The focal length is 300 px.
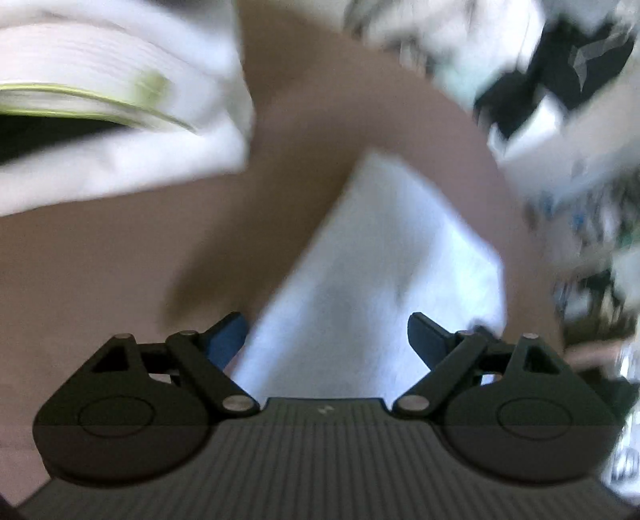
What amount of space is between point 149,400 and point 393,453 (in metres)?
0.055

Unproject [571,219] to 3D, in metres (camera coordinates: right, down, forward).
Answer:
(2.376, -0.312, 2.124)

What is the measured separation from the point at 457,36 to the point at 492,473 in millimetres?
1048

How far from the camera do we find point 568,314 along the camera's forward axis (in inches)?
78.90

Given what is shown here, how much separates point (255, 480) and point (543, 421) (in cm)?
6.3

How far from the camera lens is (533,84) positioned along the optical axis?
81.8 centimetres

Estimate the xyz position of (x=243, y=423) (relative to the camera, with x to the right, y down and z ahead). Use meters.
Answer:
(-0.017, 0.036, 0.054)

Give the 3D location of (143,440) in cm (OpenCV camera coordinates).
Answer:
(-3.8, 4.0, 4.5)

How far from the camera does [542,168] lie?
7.745ft

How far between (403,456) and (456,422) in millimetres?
17

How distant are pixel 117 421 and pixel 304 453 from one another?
0.043 metres

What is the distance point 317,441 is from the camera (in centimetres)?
5.0

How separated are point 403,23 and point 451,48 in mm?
211

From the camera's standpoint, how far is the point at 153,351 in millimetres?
79

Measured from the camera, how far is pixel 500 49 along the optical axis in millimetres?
677

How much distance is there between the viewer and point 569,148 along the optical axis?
2088 millimetres

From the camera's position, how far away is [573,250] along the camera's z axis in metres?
2.087

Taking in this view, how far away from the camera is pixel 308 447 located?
0.161 feet
